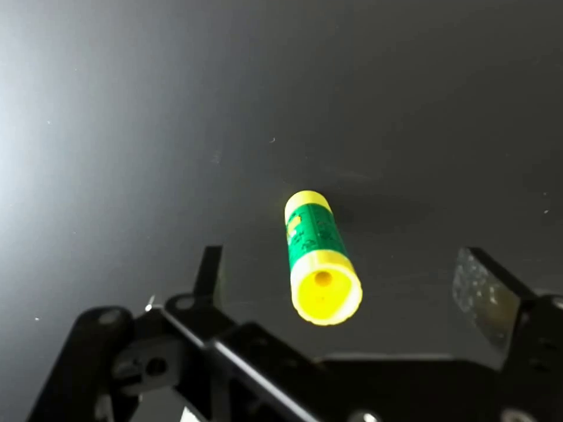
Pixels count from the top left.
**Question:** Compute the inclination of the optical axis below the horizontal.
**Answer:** 70 degrees

